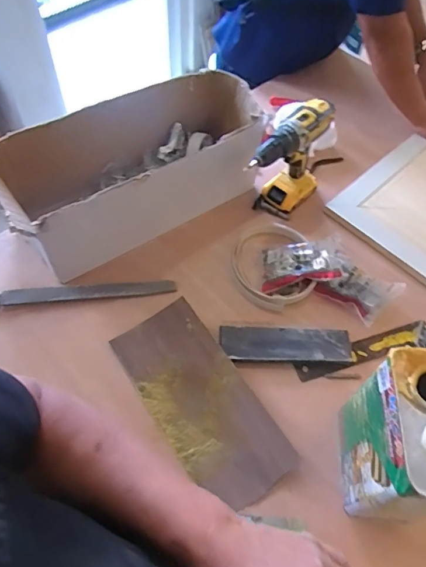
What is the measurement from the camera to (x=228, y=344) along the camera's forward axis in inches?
29.39

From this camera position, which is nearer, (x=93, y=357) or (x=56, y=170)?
(x=93, y=357)

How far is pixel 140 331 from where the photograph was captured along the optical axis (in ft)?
2.479

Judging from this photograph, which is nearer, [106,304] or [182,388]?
[182,388]

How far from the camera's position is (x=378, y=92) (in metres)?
1.106

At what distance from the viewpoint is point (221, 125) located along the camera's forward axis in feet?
2.977

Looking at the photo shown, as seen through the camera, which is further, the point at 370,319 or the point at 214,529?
the point at 370,319

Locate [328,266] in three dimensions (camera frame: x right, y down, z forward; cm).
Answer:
(20.7, -3.1, 80.7)

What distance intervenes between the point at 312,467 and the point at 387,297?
0.317m

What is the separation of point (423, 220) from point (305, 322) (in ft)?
1.312

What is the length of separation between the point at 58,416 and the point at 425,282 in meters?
0.726

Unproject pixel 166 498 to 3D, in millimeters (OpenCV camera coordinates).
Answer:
(-39, 181, 381)

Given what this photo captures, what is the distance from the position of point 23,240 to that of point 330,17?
834mm

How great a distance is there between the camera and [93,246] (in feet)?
2.580

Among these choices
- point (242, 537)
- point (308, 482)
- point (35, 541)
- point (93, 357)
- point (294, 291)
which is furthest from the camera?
point (294, 291)

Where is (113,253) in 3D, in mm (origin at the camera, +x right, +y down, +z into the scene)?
(-187, -57, 842)

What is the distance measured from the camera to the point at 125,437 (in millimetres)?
420

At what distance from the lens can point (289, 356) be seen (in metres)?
0.738

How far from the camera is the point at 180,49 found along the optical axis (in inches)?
83.61

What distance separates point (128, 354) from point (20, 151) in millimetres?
409

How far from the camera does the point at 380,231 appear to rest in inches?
36.88

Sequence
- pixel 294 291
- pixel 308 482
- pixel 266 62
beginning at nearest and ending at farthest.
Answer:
1. pixel 308 482
2. pixel 294 291
3. pixel 266 62

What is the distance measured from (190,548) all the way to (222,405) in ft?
1.107
